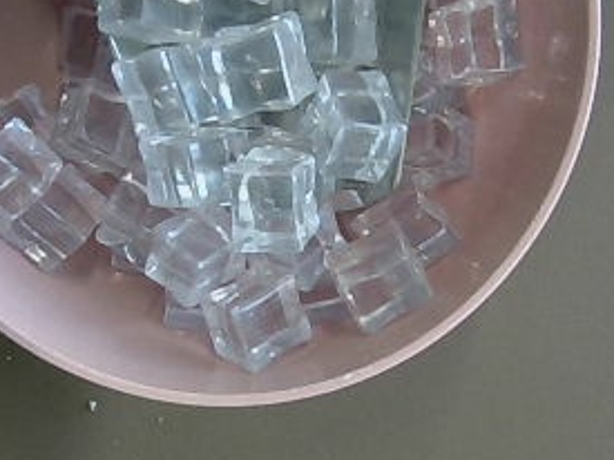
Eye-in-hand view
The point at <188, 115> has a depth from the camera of 28.9 cm.
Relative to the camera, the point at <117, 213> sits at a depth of 32.1 cm.
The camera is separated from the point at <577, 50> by 29.1 cm.
